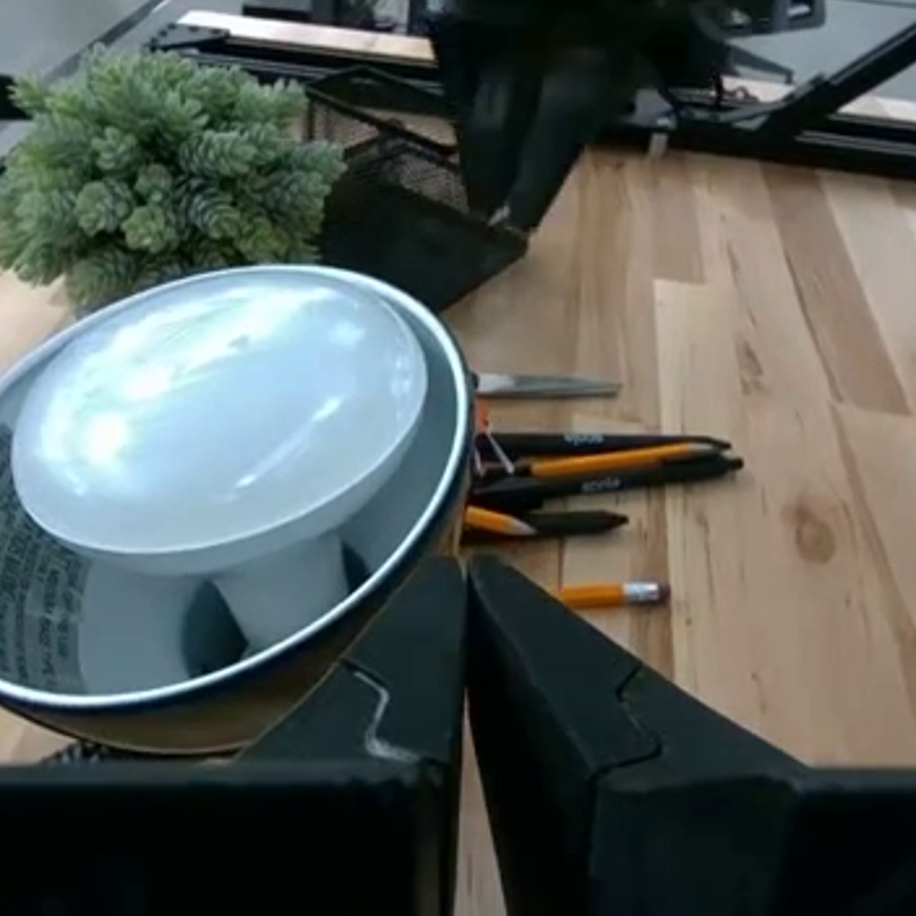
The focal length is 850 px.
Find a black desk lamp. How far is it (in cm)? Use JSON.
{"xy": [202, 473], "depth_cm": 16.7}
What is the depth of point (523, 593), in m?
0.09
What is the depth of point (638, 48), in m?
0.30
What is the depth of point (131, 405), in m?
0.18
